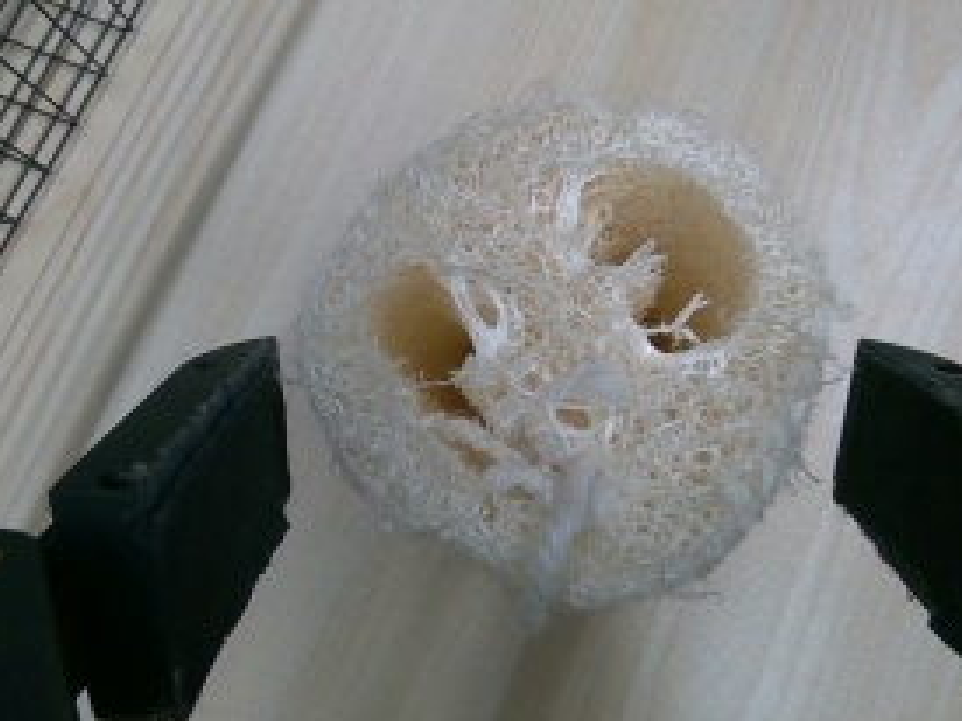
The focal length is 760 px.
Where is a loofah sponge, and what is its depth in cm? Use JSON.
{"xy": [568, 351], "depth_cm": 8.7}
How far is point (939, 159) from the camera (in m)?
0.17
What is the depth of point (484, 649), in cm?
15.5
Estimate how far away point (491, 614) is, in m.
0.16
